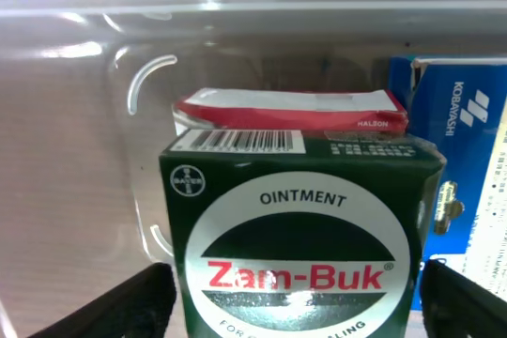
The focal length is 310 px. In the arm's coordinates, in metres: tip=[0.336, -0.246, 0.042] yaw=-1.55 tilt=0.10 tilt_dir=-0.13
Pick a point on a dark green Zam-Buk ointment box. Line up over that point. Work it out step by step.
Dark green Zam-Buk ointment box: at (297, 253)
Where the gripper would land: (286, 277)
Offset right in the picture ≈ 0.002 m
Offset up in the picture ≈ 0.019 m
Picture right, in the arm's axes = (cos(yaw), sin(yaw)) = (cos(-1.55), sin(-1.55)) = (0.021, -1.000)
Picture up, in the arm's axes = (-sin(yaw), cos(yaw)) = (1.000, 0.021)
Move = offset right × picture right + offset up × picture up = 0.002 × (0.021, -1.000) + 0.019 × (1.000, 0.021) = (0.019, -0.002) m
New position = tip + move = (0.336, -0.246) + (0.019, -0.002) = (0.355, -0.248) m
Distance to move = √(0.019² + (-0.002)²) = 0.019 m
Lined up to begin with (within 0.02 m)? 0.019 < 0.02, so yes
